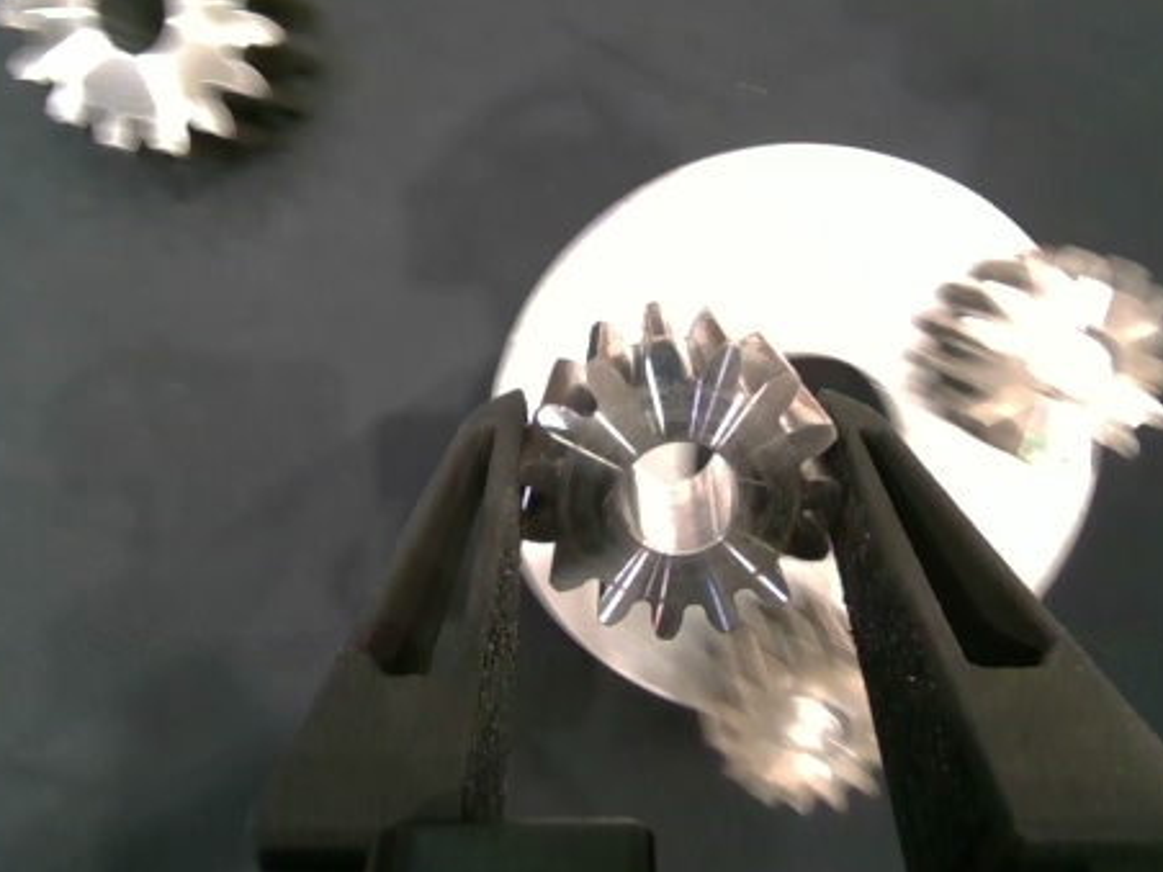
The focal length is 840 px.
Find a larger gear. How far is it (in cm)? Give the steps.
Pixel: (680, 428)
Endpoints: (633, 604), (715, 323)
Size in pixels = sqrt((715 - 633)^2 + (604 - 323)^2) = 293 px
Actual size ≈ 4.0 cm
Distance = focal length * actual size / size in pixels = 840 * 4.0 / 293 = 11.5 cm
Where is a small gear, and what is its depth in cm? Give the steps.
Pixel: (1053, 338)
Endpoints: (1049, 251), (1055, 456)
Size in pixels = sqrt((1055 - 1049)^2 + (456 - 251)^2) = 205 px
Actual size ≈ 4.3 cm
Distance = focal length * actual size / size in pixels = 840 * 4.3 / 205 = 17.6 cm
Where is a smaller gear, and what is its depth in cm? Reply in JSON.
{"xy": [783, 711], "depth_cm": 18.4}
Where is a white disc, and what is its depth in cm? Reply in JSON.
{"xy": [806, 237], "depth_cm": 18.7}
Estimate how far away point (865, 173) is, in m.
0.184
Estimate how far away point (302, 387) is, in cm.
20.1
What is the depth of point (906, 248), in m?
0.188
